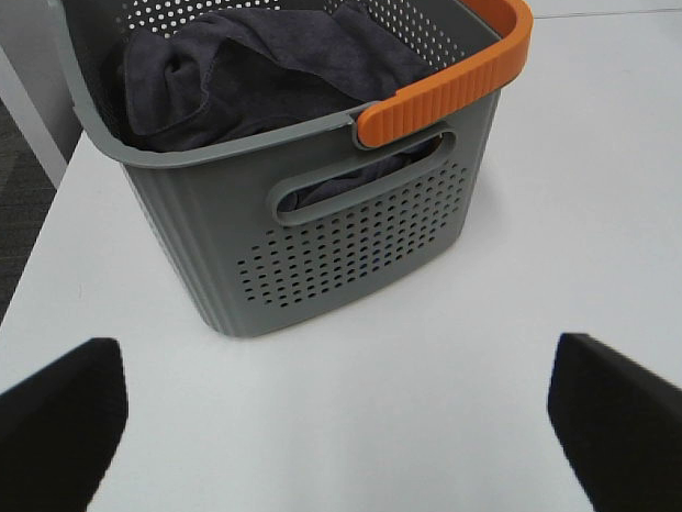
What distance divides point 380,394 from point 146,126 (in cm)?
28.1

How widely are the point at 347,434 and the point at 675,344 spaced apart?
24.1cm

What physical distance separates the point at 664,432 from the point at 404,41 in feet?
1.407

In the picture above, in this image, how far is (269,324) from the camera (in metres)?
0.392

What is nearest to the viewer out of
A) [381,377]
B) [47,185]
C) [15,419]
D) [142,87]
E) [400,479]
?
[15,419]

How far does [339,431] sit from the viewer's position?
1.193ft

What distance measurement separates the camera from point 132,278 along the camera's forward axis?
44.7 cm

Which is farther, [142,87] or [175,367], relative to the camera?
[142,87]

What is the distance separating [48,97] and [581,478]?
0.603 metres

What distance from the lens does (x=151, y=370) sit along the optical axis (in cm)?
39.5

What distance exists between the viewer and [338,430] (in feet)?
1.193

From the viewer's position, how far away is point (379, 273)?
0.404 meters

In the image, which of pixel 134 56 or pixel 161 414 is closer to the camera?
pixel 161 414

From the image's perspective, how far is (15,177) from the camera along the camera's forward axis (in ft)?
5.086

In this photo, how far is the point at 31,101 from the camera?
527 millimetres

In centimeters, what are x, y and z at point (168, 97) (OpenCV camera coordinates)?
(-14.5, -13.4, 45.3)

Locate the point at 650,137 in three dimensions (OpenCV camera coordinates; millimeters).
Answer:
(302, -115, 530)

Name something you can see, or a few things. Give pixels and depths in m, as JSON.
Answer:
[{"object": "grey perforated basket", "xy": [351, 245], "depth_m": 0.359}, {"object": "towel", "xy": [263, 70], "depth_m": 0.423}]
